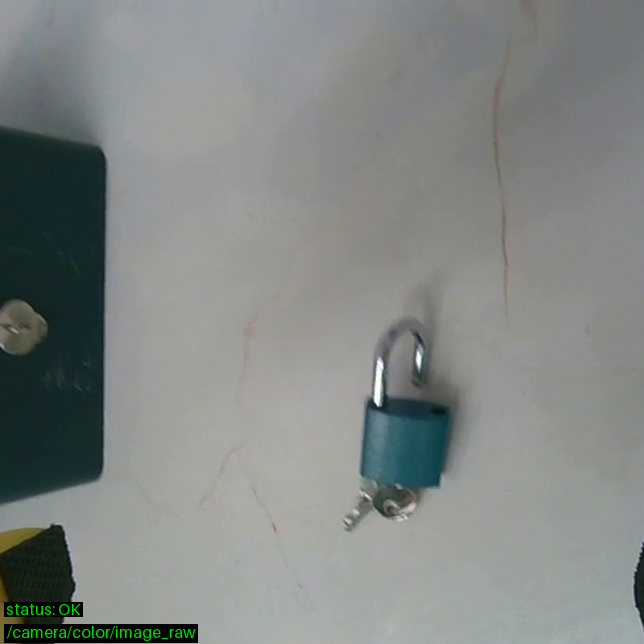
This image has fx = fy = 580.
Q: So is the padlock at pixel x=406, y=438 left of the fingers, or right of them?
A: right
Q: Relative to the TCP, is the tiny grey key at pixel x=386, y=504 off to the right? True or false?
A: True.
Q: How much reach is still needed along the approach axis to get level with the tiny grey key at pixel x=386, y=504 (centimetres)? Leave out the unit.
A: 7.3
